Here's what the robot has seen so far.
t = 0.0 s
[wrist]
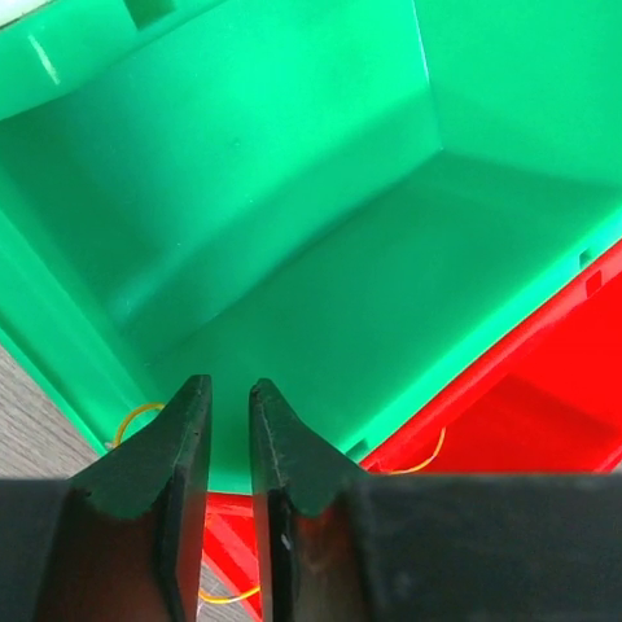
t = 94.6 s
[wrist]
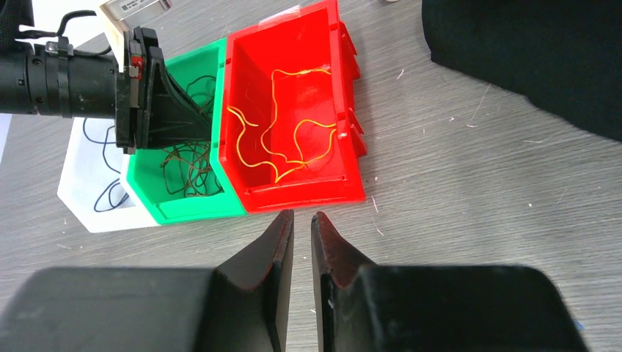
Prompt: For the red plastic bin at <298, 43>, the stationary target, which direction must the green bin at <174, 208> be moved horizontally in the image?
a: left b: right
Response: b

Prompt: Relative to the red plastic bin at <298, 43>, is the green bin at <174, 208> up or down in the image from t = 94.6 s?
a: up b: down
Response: b

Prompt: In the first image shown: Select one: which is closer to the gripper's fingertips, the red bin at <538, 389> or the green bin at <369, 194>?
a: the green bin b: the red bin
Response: a

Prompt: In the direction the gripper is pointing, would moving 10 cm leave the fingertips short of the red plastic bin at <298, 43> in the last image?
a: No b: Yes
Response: b

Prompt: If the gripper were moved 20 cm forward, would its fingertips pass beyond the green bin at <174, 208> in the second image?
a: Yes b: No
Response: a

